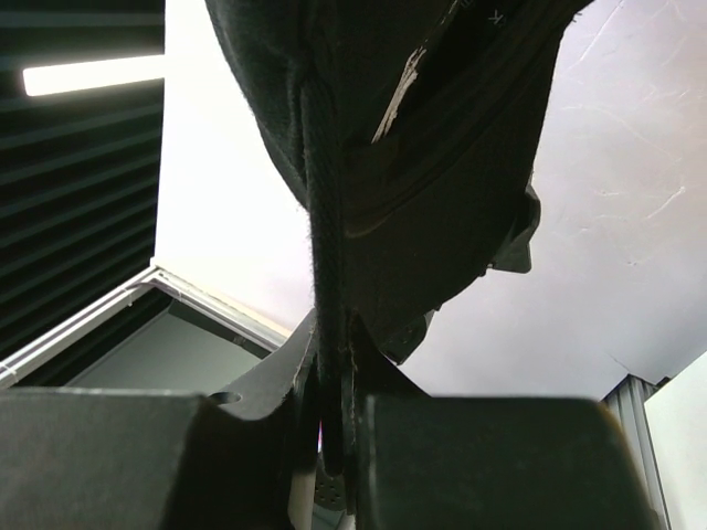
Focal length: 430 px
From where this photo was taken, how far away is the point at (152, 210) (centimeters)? 290.1
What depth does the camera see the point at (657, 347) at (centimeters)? 65.6
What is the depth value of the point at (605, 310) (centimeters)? 65.8
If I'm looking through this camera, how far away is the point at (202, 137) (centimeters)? 78.6
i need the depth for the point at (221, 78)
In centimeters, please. 71.7
